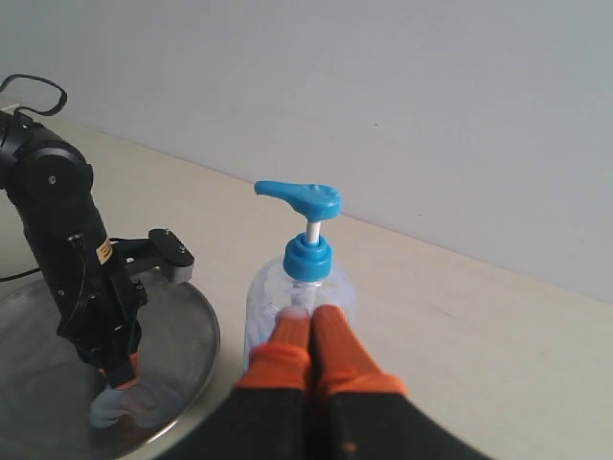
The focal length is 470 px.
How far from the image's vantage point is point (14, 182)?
1.025 feet

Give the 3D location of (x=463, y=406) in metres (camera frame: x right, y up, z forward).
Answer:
(0.165, -0.204, 0.498)

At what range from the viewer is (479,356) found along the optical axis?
0.558 meters

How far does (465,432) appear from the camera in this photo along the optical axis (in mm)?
474

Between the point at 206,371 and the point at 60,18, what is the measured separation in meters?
0.690

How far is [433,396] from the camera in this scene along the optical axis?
506 millimetres

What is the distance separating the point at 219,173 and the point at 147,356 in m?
0.406

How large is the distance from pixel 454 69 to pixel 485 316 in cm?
31.7

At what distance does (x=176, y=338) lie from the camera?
527mm

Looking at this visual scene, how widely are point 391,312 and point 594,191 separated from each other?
0.293 metres

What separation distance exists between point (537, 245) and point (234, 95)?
504 millimetres

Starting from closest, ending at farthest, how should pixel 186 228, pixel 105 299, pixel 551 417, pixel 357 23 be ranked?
pixel 105 299 < pixel 551 417 < pixel 357 23 < pixel 186 228

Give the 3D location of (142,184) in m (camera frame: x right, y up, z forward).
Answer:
(-0.272, 0.045, 0.792)

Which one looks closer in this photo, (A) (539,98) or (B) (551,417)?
(B) (551,417)

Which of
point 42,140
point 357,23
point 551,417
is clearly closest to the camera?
point 42,140

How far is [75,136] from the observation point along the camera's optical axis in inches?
35.66

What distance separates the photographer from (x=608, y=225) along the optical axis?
60.5 cm

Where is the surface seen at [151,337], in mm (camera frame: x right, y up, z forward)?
(-170, -140, 526)

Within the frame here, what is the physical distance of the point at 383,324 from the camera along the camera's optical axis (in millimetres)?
585

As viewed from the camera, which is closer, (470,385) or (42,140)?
(42,140)

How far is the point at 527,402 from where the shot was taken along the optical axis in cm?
51.2

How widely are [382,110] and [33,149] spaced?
462 mm

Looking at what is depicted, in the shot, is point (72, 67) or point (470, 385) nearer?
point (470, 385)
